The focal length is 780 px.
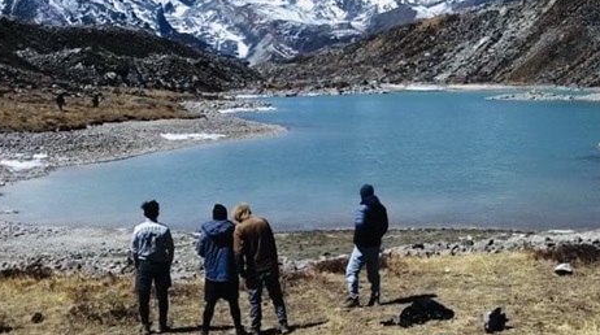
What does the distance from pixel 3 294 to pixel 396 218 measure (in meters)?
16.5

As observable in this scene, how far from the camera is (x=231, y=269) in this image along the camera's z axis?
45.2 feet

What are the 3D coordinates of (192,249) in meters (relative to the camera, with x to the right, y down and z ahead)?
(-3.41, 2.67, 25.97)

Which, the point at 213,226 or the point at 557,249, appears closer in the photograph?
the point at 213,226

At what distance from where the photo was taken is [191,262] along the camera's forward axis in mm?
23900

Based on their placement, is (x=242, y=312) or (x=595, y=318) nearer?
(x=595, y=318)

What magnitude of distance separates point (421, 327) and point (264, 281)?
3020mm

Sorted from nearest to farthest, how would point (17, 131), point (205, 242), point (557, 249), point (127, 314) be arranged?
point (205, 242)
point (127, 314)
point (557, 249)
point (17, 131)

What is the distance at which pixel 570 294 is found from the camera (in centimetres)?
1624

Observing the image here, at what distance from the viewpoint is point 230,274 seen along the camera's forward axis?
13.8 m

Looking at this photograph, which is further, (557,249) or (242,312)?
(557,249)

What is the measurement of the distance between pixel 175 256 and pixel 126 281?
4.97m

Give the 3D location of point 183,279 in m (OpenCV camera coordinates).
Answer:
(-3.02, 2.97, 21.26)

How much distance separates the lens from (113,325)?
15658 millimetres

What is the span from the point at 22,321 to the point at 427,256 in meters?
11.0

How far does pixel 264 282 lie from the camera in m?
14.1

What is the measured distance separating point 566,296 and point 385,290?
13.4 feet

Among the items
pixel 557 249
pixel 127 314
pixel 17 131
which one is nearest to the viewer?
pixel 127 314

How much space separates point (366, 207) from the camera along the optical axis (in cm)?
1540

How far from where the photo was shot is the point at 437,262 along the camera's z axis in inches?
820

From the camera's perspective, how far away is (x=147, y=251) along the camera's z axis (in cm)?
1464

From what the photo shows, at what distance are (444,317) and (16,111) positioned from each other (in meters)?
67.2

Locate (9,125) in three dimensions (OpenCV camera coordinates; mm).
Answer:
(-23530, -3502, 66944)
